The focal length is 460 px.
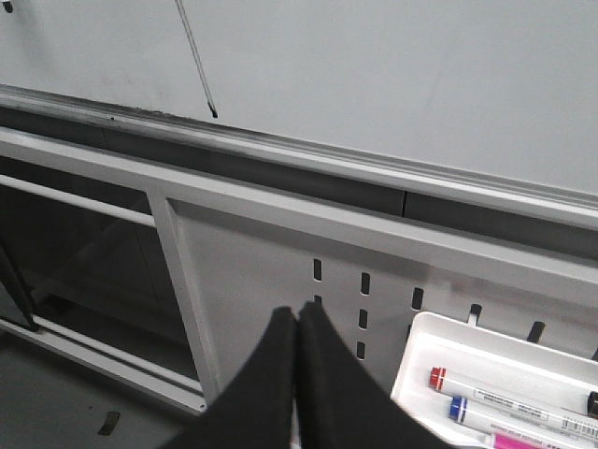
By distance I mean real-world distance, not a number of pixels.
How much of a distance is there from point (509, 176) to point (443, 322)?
0.131 metres

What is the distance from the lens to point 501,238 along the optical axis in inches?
10.98

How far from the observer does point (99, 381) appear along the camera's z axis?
1.090 metres

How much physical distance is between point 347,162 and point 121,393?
0.999 m

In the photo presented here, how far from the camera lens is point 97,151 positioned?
1.287ft

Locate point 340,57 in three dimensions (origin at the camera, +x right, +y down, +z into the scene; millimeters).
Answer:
(21, -85, 248)

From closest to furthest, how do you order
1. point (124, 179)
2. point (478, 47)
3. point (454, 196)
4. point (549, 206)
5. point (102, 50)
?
point (478, 47) < point (549, 206) < point (454, 196) < point (102, 50) < point (124, 179)

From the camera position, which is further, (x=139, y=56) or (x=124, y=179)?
(x=124, y=179)

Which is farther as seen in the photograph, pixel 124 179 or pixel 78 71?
pixel 124 179

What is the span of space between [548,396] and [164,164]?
0.325 metres

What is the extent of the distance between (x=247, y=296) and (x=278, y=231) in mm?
99

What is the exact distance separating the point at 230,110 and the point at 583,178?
0.207m

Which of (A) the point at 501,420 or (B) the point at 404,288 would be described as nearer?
(A) the point at 501,420

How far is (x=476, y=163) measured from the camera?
0.829 ft

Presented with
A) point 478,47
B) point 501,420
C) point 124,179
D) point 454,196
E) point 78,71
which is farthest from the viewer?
point 124,179

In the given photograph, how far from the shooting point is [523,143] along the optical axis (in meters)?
0.236

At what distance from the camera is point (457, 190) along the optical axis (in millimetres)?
262

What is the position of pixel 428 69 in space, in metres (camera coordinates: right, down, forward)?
(0.064, -0.073, 0.233)

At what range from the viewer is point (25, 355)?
1.148 metres

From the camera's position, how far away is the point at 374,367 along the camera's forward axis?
41.1 cm

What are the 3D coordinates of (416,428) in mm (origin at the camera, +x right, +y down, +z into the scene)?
(16, 30, 65)

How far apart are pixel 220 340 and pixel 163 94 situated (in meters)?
0.277

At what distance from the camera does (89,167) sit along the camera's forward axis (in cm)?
39.0
